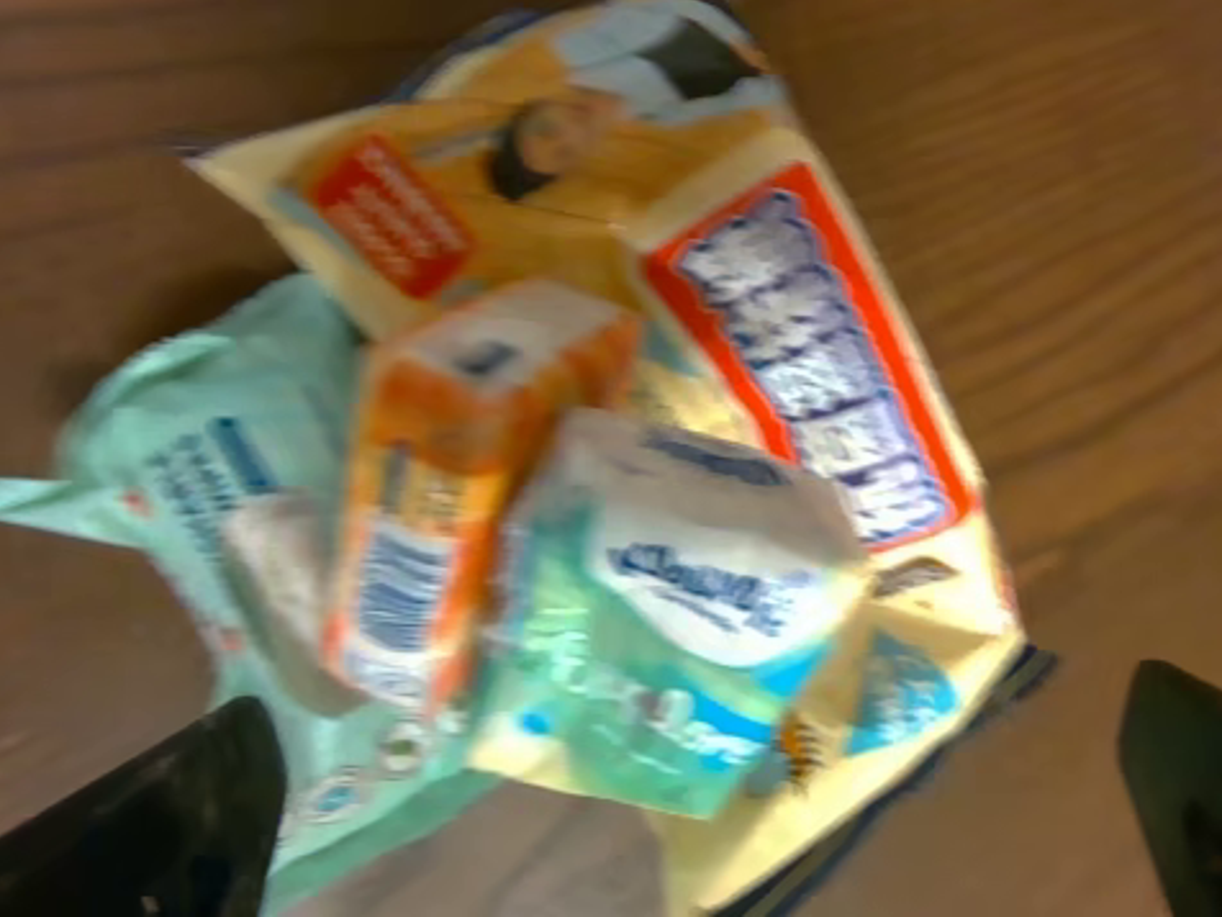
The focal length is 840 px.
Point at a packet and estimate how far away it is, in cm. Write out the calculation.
Position in the image: (206, 432)
Edge pixels: (121, 366), (458, 810)
Size in the image = √((458 − 121)² + (810 − 366)²) = 557 px
Real size ≈ 11.4 cm
Distance = focal length × real size ÷ size in the image = 840 × 11.4 ÷ 557 = 17.2 cm
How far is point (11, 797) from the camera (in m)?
0.180
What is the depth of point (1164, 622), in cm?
27.4
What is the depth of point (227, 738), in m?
0.085
